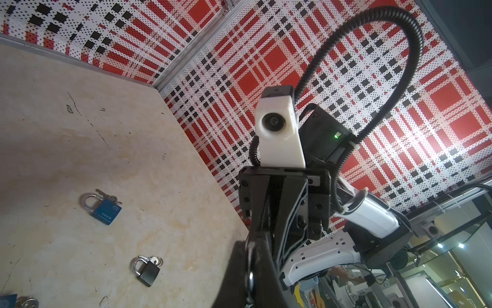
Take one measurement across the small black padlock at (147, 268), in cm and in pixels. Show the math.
Actual size ≈ 5.0 cm
Edges: (134, 261), (157, 274)
Size in the image = √((157 - 134)² + (274 - 261)²) = 26 px
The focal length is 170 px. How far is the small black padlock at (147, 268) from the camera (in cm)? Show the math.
Depth = focal length · actual size / size in the image = 170 · 5.0 / 26 = 32.7 cm
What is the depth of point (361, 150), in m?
0.67
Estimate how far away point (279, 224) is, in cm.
14.0
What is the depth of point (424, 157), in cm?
62.9
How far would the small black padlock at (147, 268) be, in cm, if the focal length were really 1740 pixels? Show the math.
Depth = focal length · actual size / size in the image = 1740 · 5.0 / 26 = 334.6 cm
